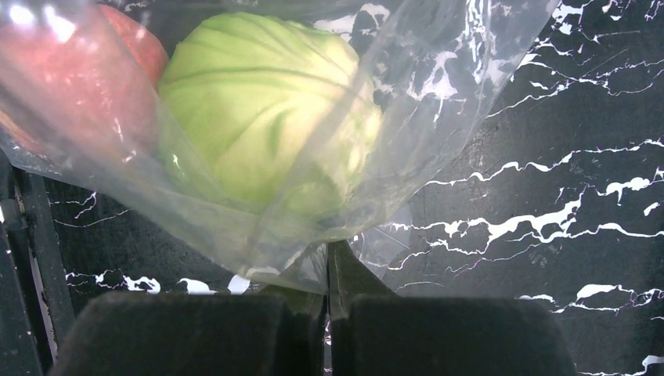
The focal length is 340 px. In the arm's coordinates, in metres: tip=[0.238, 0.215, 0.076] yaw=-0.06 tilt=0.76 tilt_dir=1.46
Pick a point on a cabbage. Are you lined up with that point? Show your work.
Cabbage: at (259, 74)
Where the gripper would land if it went straight down: (323, 210)
Gap right in the image ≈ -0.025 m
Gap up in the image ≈ 0.063 m
Image right, in the arm's axes = (cos(yaw), sin(yaw)) = (cos(-0.06), sin(-0.06)) = (0.998, -0.060)
Image up, in the arm's axes = (-sin(yaw), cos(yaw)) = (0.060, 0.998)
Move = gap right * image right + gap up * image up = -0.025 * (0.998, -0.060) + 0.063 * (0.060, 0.998) = (-0.021, 0.064) m
Target = tip + move = (0.238, 0.215) + (-0.021, 0.064) = (0.217, 0.279) m
Length of the move = sqrt((-0.021)^2 + 0.064^2) = 0.067 m
Lined up (within 0.02 m)? 0.067 >= 0.02, so no
